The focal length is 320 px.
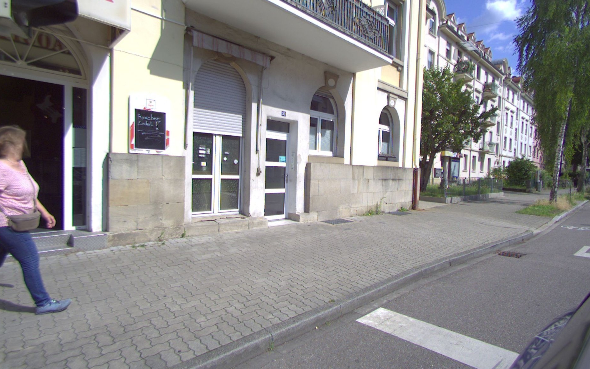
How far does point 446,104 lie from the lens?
15888 mm

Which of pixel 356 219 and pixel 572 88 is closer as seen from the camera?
pixel 356 219

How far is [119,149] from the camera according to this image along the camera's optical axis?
201 inches

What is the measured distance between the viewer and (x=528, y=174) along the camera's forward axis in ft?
101

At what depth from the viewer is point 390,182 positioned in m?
10.8

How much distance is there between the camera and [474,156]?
113 feet

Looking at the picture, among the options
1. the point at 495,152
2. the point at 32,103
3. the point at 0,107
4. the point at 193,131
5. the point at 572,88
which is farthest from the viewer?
the point at 495,152

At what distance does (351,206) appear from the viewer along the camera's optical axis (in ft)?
30.8

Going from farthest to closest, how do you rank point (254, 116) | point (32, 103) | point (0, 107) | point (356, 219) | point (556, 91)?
point (556, 91)
point (0, 107)
point (32, 103)
point (356, 219)
point (254, 116)

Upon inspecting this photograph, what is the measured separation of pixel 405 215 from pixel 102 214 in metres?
8.32

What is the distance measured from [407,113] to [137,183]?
380 inches

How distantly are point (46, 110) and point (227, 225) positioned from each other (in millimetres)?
7316

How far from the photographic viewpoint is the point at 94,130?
16.1ft

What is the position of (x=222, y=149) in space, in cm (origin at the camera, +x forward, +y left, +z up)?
(670, 154, 71)

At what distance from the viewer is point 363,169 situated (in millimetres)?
9703

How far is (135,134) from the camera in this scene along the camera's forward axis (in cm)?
513

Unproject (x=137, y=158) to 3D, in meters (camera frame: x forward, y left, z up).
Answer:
(5.19, 2.61, 0.41)

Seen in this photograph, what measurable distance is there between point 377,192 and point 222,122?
580 cm

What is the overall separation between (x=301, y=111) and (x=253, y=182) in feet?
7.27

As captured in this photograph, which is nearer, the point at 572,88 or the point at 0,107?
the point at 0,107

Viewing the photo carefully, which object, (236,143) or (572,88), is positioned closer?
(236,143)

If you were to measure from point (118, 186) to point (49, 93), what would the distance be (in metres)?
6.21

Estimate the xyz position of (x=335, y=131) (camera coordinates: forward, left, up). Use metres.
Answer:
(9.42, -1.21, 1.54)
